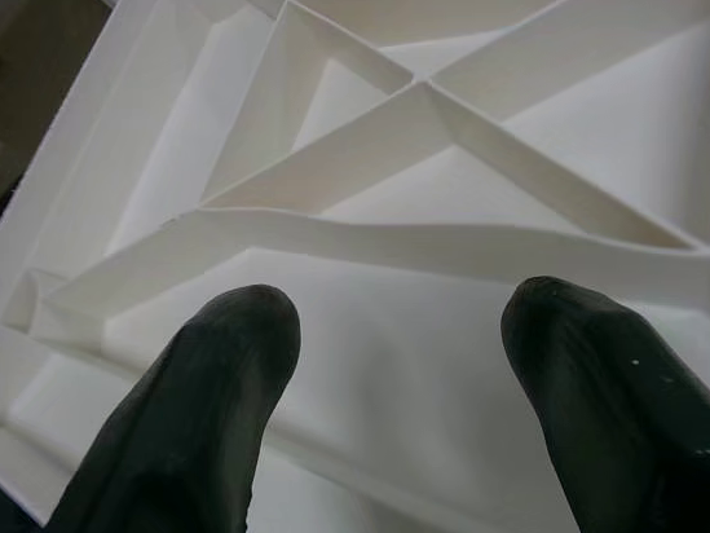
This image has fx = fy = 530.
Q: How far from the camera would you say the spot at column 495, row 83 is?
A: 16.6cm
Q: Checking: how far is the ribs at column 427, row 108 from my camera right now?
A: 17.0cm
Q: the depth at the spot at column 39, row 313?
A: 21.8cm
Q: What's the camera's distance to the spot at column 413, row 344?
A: 14.8cm
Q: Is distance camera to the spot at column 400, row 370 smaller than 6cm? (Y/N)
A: N
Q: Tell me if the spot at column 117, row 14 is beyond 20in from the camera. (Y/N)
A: N
